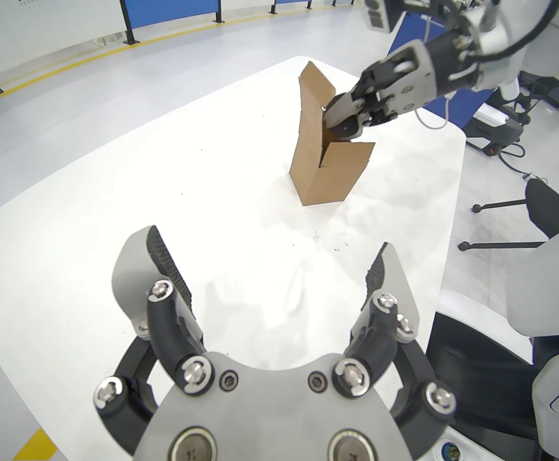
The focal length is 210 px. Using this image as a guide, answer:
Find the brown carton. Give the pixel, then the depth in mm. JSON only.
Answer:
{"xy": [322, 175], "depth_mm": 295}

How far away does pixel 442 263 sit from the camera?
1.079 ft

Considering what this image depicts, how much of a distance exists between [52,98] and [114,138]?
2.652 feet

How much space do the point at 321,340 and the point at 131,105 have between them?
2.041 m

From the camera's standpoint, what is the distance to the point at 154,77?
1.768 meters

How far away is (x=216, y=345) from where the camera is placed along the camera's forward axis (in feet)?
0.737

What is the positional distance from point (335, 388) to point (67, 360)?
27.9 centimetres

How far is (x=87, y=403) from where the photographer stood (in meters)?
0.180

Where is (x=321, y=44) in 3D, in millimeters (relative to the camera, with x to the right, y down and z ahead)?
(696, -2693, 2800)

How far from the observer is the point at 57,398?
0.176 meters

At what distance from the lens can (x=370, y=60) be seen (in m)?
2.797

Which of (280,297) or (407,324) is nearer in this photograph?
(407,324)

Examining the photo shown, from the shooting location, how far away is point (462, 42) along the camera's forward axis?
16.6cm

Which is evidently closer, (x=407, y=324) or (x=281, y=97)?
(x=407, y=324)

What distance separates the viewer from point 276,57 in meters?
2.326

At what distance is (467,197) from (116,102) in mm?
2771

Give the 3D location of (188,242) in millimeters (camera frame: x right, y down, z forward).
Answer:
(-113, 9, 284)
